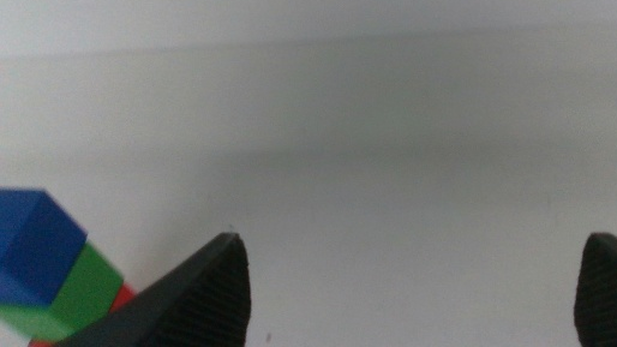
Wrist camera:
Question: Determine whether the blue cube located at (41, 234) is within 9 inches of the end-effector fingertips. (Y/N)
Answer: N

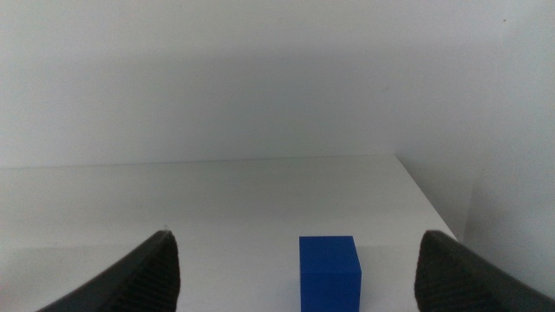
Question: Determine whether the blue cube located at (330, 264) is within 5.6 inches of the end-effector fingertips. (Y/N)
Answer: N

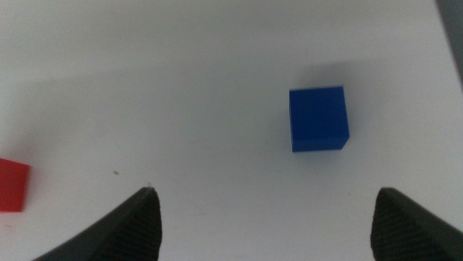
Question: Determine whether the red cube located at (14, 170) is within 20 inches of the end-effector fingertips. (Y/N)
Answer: Y

